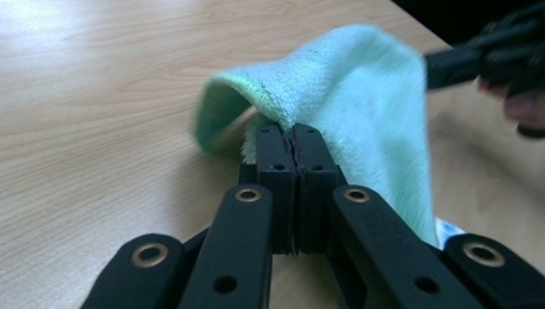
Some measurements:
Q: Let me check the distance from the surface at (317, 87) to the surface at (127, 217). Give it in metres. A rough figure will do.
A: About 0.11 metres, straight-line.
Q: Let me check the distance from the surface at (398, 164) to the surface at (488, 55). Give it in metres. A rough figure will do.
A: About 0.15 metres, straight-line.
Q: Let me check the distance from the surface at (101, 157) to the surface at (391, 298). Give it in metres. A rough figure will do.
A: About 0.16 metres, straight-line.
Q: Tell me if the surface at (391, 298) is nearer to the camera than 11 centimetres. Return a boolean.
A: true
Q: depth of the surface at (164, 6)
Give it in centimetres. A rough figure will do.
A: The surface at (164, 6) sits about 26 centimetres away.
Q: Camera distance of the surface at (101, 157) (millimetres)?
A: I'd say 162 millimetres.
